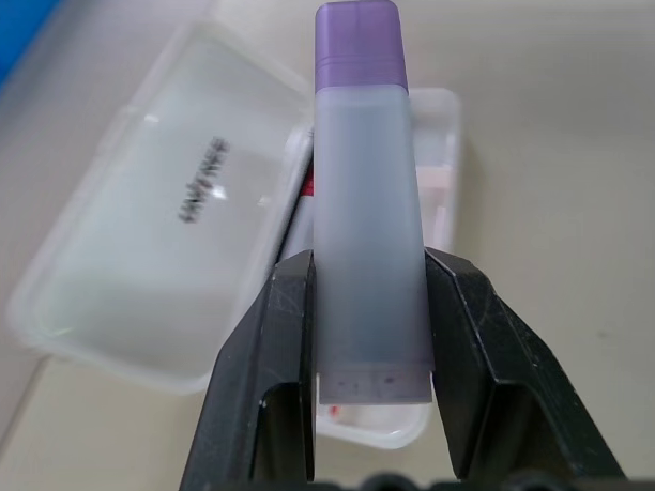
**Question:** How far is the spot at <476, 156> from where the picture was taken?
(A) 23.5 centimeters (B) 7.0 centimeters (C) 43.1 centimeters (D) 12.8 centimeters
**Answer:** (A)

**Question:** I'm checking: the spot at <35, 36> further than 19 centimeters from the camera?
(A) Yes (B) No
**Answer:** (A)

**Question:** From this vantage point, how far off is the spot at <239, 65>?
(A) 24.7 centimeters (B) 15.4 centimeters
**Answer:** (A)

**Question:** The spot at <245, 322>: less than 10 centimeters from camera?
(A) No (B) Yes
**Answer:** (B)

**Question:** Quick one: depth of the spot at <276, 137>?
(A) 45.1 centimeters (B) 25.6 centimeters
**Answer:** (B)

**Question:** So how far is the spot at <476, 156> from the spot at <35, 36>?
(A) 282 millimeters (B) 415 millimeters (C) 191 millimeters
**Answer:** (B)

